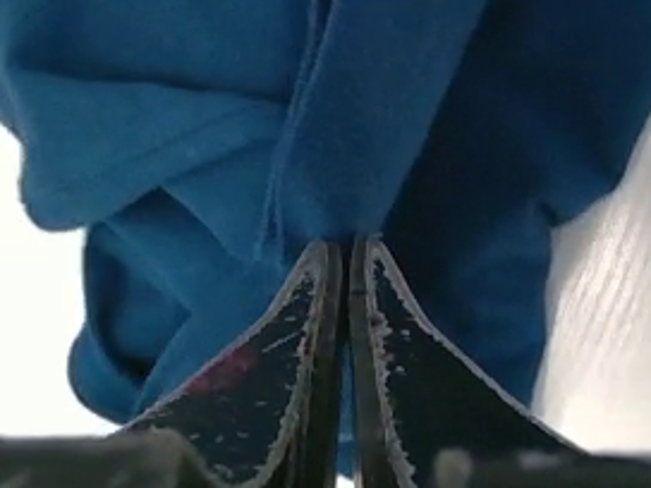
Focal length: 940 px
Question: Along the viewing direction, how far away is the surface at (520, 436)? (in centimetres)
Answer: approximately 7.8 cm

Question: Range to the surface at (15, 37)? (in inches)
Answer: approximately 9.2 in

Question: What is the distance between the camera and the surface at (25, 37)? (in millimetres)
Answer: approximately 233 mm

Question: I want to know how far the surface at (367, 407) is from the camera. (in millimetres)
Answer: approximately 89 mm

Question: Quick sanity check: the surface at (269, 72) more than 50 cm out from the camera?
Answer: no

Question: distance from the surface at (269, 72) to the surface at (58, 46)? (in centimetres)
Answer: approximately 5.6 cm

